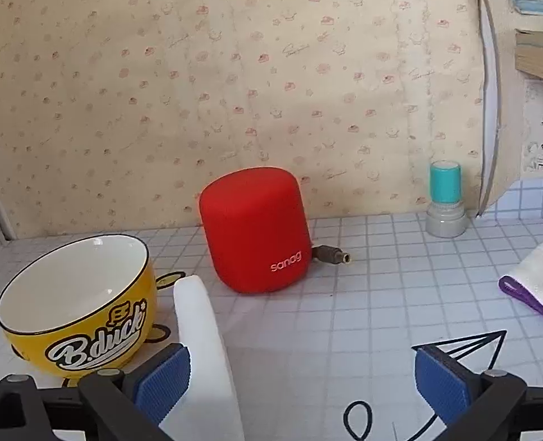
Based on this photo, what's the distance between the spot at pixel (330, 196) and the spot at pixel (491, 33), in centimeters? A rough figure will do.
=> ~21 cm
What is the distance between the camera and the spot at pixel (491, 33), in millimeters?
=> ~292 mm
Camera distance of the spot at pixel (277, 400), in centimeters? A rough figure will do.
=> ~22 cm
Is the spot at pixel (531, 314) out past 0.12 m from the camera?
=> yes
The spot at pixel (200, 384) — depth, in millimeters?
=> ~163 mm
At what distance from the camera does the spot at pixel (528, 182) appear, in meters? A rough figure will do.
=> ~0.33 m
